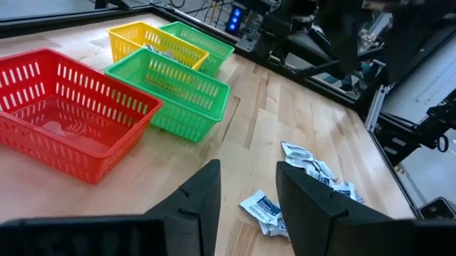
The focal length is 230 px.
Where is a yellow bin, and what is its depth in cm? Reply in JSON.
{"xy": [135, 35], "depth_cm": 46.5}
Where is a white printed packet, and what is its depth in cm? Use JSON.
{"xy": [257, 205], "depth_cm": 28.6}
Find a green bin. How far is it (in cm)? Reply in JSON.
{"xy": [194, 94], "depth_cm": 39.6}
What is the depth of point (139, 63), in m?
0.362
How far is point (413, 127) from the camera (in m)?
0.778
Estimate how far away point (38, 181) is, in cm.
21.6
